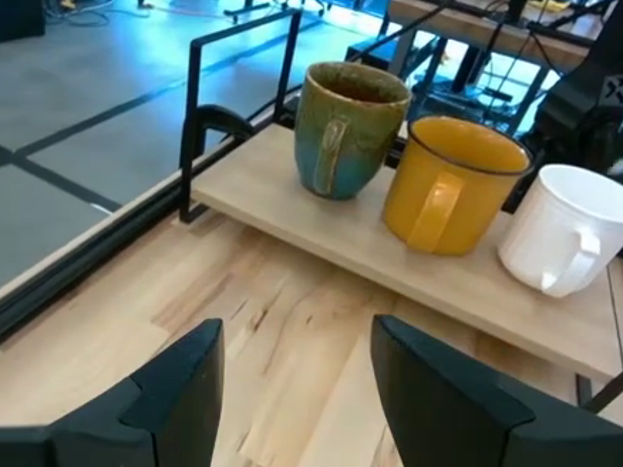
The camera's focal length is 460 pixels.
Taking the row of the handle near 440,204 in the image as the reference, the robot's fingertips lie below it.
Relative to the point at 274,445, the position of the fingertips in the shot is higher.
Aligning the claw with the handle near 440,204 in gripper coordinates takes 14 centimetres to the right and 3 centimetres down.
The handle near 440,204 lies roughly 31 centimetres from the fingertips.
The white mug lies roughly 34 centimetres from the fingertips.
